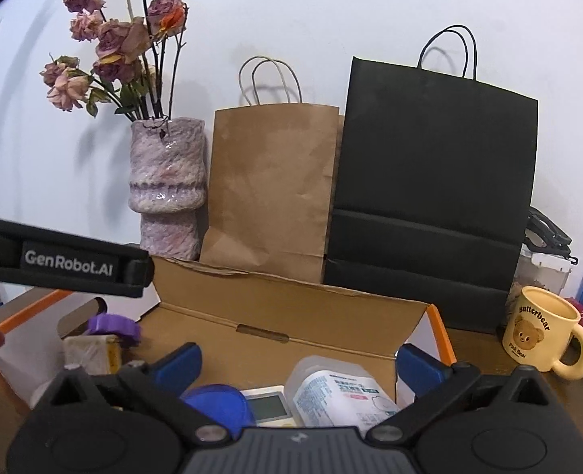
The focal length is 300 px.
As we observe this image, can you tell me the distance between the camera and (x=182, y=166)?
43.2cm

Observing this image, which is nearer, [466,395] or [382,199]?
[466,395]

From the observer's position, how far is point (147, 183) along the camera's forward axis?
0.415 meters

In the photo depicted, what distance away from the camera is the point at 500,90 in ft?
0.901

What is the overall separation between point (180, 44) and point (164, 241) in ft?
1.293

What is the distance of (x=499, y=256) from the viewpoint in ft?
1.031

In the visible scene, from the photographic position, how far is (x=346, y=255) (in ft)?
1.228

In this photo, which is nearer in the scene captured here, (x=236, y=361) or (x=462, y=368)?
(x=462, y=368)

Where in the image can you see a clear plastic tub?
(340, 391)

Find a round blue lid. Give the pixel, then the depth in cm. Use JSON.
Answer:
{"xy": [219, 403], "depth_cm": 17.1}

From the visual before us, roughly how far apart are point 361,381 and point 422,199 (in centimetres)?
23.8

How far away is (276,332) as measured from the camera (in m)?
0.309

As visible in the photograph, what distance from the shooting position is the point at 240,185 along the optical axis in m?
0.452

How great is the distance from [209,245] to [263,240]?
0.107m

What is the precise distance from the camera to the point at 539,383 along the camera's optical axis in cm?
5.9

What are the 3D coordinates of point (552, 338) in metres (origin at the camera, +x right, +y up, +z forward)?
(0.305, -0.106, 0.233)

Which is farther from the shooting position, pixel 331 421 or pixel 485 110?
pixel 485 110

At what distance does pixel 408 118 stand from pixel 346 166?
100mm

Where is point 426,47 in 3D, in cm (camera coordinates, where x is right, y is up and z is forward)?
(20.2, 30.2, 36.1)
